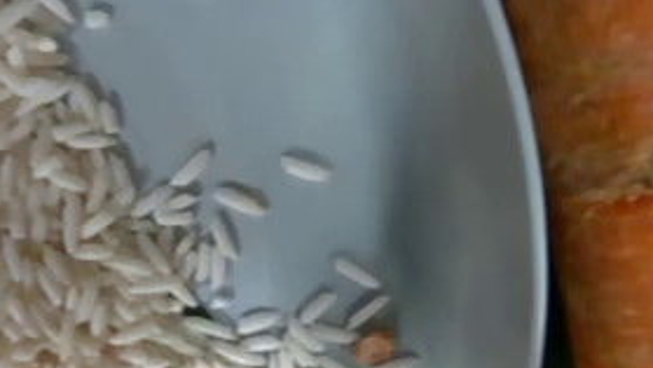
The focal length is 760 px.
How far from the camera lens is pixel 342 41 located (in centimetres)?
10.1

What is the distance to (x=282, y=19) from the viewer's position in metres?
0.102

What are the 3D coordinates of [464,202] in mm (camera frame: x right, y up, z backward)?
(18, -2, -95)

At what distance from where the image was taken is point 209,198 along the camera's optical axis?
0.355ft

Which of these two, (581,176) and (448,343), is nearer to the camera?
(581,176)

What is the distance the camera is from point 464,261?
0.320 feet

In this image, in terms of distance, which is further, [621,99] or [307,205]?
[307,205]

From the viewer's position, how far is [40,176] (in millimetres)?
107

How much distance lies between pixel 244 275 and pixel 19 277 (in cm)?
3.0

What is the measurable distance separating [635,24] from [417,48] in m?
0.028

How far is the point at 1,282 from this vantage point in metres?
0.106

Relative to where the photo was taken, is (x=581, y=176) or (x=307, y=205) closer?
(x=581, y=176)

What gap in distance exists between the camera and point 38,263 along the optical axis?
0.108 m

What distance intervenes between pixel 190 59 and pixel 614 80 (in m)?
0.055

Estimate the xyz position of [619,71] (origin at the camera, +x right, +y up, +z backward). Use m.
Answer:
(0.029, 0.011, -0.074)

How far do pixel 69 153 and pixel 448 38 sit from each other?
0.054 meters

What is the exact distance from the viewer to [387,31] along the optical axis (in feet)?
0.318

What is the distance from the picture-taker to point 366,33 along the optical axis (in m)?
0.099

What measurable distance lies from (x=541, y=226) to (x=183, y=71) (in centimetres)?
5.2

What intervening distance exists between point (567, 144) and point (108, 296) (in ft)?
0.216

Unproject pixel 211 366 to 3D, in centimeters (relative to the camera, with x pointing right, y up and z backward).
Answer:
(-1.7, -2.7, -11.2)
